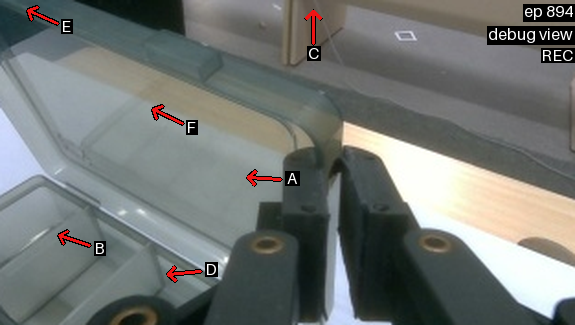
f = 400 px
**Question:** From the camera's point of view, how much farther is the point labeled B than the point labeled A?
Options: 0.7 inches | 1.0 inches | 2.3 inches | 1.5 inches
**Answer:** 2.3 inches

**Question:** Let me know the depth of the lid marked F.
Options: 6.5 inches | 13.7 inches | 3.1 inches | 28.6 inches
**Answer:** 6.5 inches

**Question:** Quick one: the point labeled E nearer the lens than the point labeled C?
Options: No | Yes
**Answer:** Yes

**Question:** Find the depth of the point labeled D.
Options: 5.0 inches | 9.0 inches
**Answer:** 9.0 inches

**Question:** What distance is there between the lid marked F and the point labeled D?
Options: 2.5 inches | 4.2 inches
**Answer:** 4.2 inches

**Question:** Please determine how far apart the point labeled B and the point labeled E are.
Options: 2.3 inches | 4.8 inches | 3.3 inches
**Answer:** 4.8 inches

